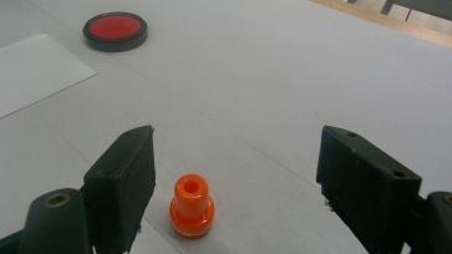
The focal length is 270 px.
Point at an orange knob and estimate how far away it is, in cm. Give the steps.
Location: (192, 209)
Endpoints: (169, 206), (214, 206)
Size in the image = 214 - 169 = 45 px
Actual size ≈ 2.5 cm
Distance from the camera = focal length × actual size / size in the image = 270 × 2.5 / 45 = 15.0 cm
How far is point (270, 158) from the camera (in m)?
0.20
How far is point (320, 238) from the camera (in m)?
0.16
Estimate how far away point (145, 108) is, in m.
0.23
